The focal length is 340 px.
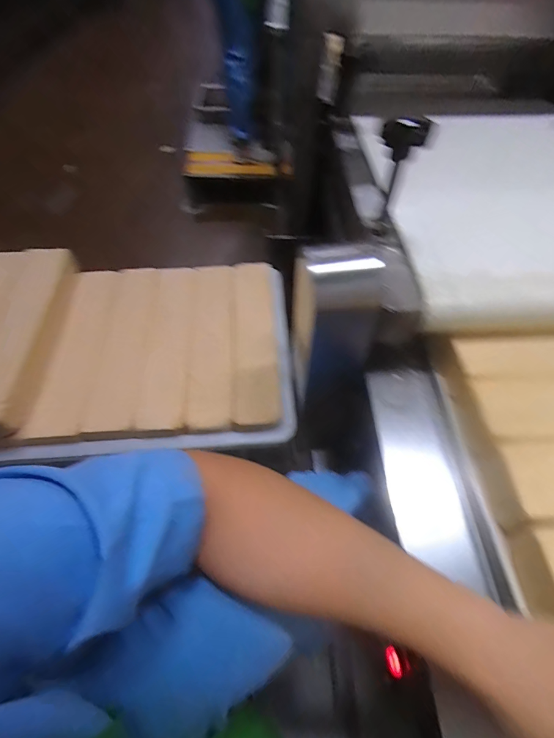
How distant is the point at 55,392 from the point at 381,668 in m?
0.943

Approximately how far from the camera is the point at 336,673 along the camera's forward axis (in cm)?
86.6

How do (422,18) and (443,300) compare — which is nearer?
(443,300)

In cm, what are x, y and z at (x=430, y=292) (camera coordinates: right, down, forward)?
(18.7, -9.3, 41.8)

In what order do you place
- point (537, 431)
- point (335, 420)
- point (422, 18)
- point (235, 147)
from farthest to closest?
point (235, 147) > point (422, 18) > point (335, 420) > point (537, 431)

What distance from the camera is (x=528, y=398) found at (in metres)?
0.390

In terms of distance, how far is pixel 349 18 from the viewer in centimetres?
68.7

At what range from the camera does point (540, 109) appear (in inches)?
28.43

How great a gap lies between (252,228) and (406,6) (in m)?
1.059

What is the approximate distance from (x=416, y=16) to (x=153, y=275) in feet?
2.641

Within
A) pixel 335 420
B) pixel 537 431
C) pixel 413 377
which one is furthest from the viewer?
pixel 335 420

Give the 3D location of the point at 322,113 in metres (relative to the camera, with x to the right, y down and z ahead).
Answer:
(0.108, -0.607, 0.815)

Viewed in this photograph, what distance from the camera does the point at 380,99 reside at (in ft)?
2.459

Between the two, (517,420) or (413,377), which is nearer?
(517,420)

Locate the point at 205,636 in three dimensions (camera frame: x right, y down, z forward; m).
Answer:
(-0.055, 0.206, 0.265)

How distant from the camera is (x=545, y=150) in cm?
59.4

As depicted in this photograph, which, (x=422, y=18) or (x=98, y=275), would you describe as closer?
(x=98, y=275)

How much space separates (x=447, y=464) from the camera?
0.402 meters

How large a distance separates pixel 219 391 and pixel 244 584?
35.6 cm

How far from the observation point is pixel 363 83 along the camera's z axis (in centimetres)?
72.1

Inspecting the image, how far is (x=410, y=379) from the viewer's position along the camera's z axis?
464 millimetres

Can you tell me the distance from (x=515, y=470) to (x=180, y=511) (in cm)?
33.0

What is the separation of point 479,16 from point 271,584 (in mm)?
1198
